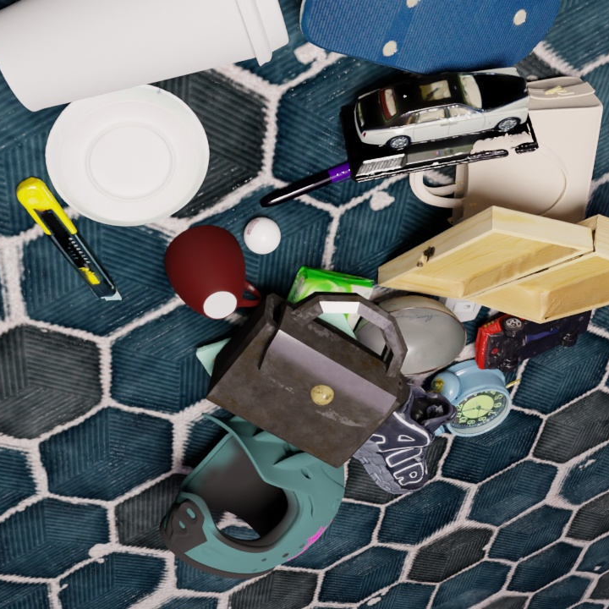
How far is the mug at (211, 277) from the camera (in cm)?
84.5
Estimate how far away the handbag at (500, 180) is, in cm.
88.0
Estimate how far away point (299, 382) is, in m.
0.814
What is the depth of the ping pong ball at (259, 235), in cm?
85.2
